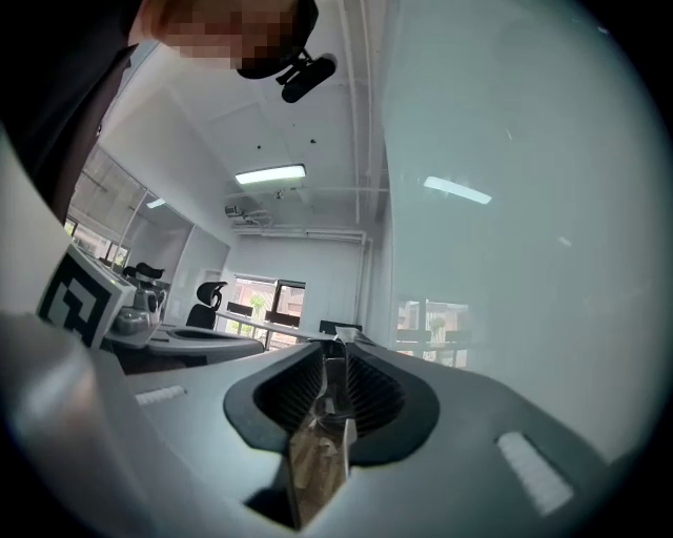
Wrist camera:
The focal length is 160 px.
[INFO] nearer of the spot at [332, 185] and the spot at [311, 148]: spot at [311, 148]
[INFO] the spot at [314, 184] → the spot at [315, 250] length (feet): 5
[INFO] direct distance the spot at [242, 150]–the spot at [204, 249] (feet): 8
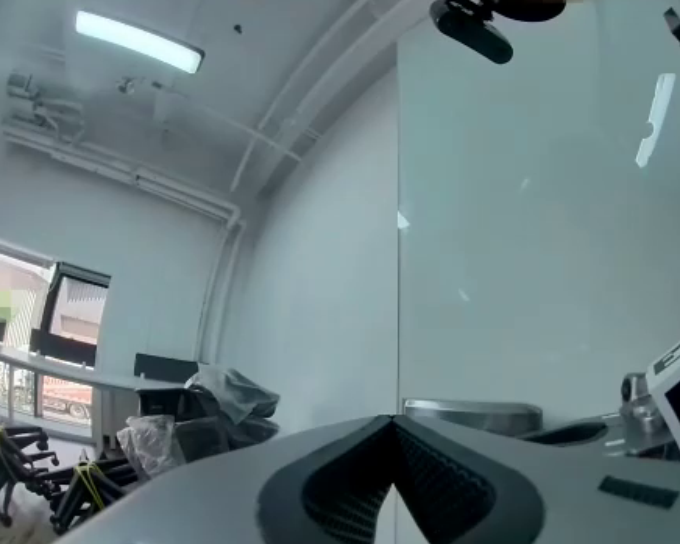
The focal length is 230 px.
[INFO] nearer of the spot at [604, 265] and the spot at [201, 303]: spot at [604, 265]
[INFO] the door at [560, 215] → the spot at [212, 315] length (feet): 11
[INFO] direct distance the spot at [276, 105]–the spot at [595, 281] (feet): 9
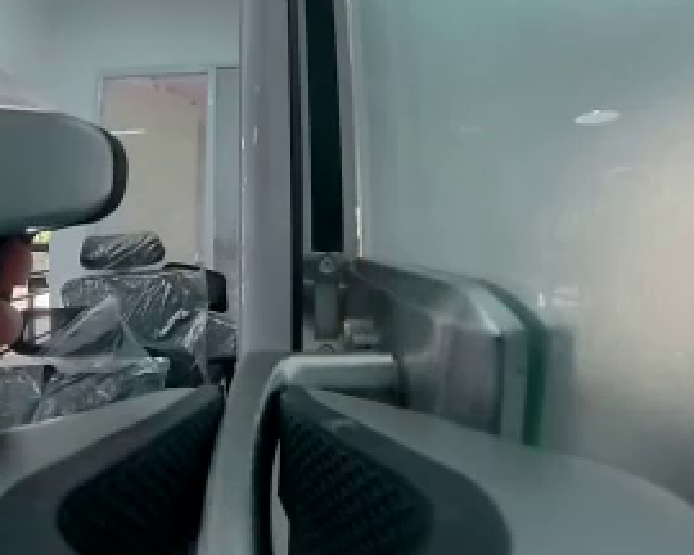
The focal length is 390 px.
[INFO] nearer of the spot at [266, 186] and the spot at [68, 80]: spot at [266, 186]
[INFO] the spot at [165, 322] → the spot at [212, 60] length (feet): 8
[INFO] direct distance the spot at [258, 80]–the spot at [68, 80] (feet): 11
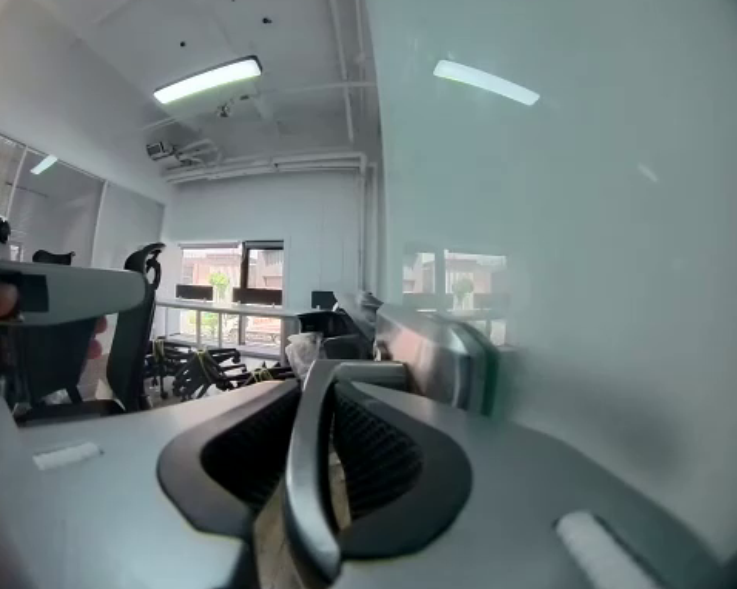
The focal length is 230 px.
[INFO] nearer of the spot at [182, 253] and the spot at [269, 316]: spot at [269, 316]
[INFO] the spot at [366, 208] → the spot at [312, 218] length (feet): 3
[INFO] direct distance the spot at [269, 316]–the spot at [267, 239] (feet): 4
